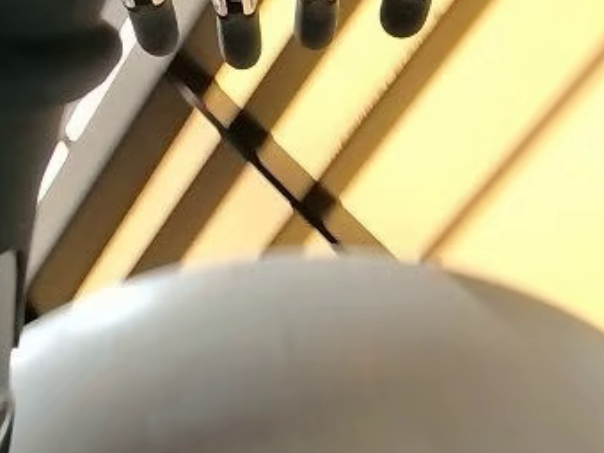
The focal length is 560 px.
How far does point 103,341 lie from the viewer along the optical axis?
0.106 metres

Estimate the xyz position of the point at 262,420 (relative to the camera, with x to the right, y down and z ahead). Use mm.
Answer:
(-7, 33, 99)

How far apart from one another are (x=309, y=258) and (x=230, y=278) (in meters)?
0.016

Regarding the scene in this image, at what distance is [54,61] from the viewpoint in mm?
57

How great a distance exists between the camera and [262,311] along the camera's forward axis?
107 mm

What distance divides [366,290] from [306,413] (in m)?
0.025

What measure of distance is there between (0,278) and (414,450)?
0.070 metres

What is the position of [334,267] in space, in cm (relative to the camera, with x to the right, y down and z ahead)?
(0.6, 0.8, 11.2)

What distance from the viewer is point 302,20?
194 millimetres

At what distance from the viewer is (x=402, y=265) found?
113mm

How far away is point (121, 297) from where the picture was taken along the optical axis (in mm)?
112

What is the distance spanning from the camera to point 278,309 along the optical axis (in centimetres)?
10.7

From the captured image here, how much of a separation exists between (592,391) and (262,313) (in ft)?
0.187

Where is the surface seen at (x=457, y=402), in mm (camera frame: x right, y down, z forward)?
(25, 28, 98)

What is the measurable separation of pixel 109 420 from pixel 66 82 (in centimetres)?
6.6

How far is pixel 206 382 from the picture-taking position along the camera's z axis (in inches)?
4.01

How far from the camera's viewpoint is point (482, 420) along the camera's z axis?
0.319 ft
